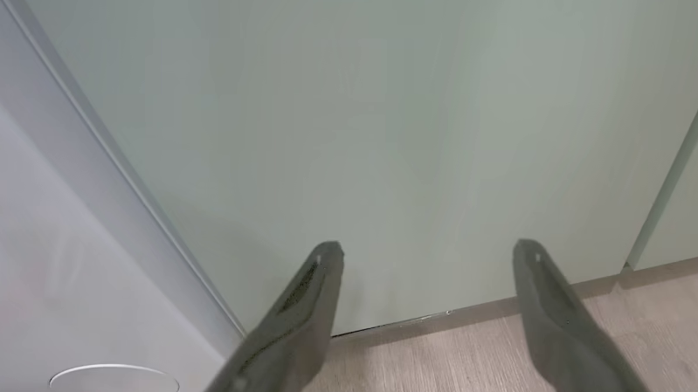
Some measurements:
**Depth to pixel <649, 126>, please.**
31.9 centimetres

**Determine whether pixel <662, 148> is positioned farther from the camera than pixel <673, 350>. Yes or no?**
no

**How far away from the viewer does pixel <165, 106> sit?**
27.8 centimetres

**Is the gap between the camera and pixel <650, 52> smaller than 20 centimetres? Yes or no?**
no

**For this image, determine the depth of pixel <119, 120>.**
28.2 centimetres

**Depth estimate for pixel <525, 54>, please.**
27.0 centimetres

